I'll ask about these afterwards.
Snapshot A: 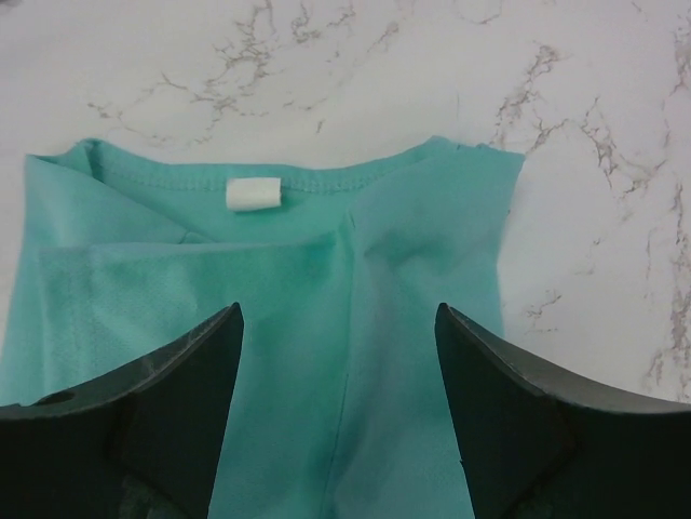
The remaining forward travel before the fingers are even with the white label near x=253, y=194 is 2.7in.
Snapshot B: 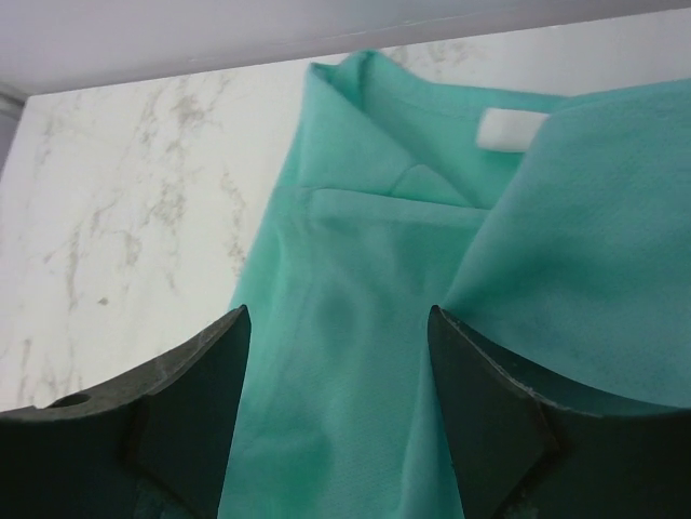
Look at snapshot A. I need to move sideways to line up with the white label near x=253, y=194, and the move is 1.5in left.
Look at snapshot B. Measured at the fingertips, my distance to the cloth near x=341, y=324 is 0.5in.
